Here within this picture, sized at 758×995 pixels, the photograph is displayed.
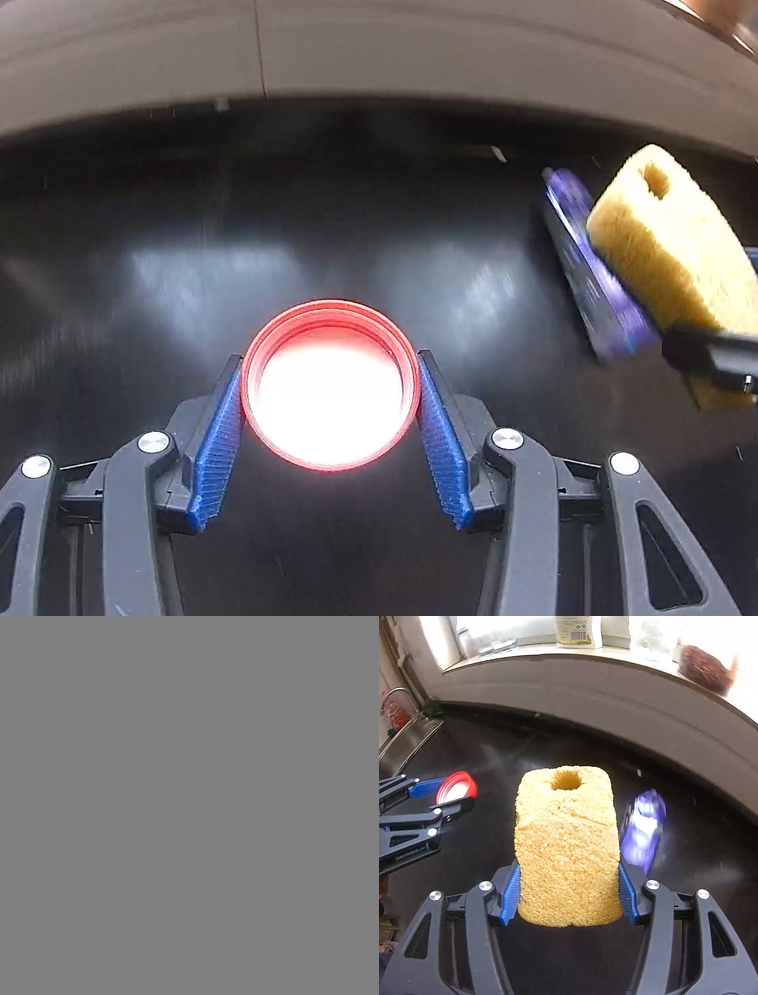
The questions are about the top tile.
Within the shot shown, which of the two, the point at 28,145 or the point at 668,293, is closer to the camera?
the point at 668,293

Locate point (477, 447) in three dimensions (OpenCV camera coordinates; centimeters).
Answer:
(2.2, 3.1, 8.5)

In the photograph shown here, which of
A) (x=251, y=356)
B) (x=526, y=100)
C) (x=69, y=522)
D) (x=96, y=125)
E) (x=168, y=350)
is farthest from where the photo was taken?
(x=526, y=100)

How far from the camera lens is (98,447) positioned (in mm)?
185

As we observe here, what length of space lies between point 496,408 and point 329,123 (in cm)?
23.2

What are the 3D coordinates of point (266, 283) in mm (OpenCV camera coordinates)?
(-69, -14, 246)

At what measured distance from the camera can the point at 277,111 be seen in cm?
27.1

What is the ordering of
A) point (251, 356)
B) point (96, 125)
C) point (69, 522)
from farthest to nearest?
point (96, 125) > point (251, 356) > point (69, 522)

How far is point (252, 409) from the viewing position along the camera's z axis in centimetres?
10.7

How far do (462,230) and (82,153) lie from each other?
320 millimetres

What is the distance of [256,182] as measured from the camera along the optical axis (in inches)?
11.06

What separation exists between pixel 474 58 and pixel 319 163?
0.15 metres

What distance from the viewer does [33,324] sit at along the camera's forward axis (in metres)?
0.21

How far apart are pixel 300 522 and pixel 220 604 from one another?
6.6 cm

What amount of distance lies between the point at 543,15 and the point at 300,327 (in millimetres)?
279

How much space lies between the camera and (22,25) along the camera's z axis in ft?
0.50

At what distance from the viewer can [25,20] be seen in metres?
0.15

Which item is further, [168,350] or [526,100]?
[526,100]

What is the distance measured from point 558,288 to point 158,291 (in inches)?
10.58

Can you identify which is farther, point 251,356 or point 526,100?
point 526,100

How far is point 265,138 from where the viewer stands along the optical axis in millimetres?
291

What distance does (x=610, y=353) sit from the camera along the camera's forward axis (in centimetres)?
25.2

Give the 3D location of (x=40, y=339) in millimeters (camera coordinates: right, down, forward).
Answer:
(-223, 28, 205)
